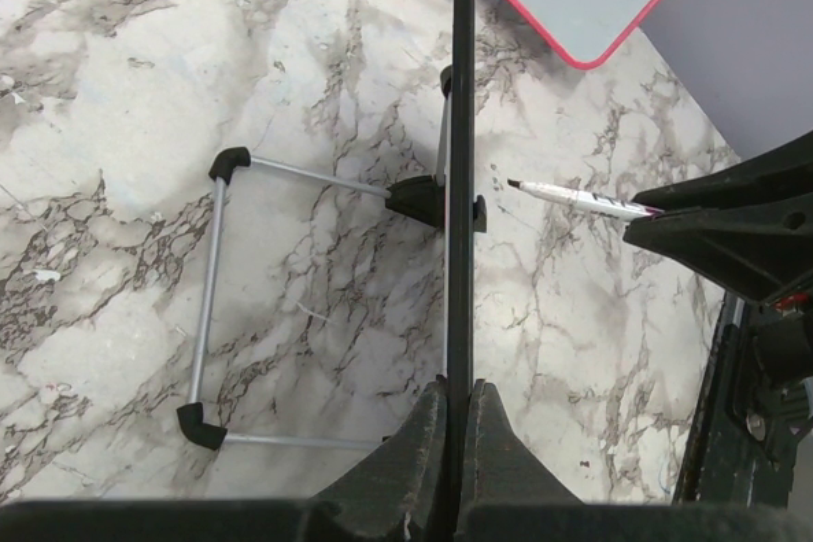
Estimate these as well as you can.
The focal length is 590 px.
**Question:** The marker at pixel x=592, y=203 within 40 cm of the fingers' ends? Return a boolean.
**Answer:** true

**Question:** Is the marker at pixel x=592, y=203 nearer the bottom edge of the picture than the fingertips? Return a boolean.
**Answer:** false

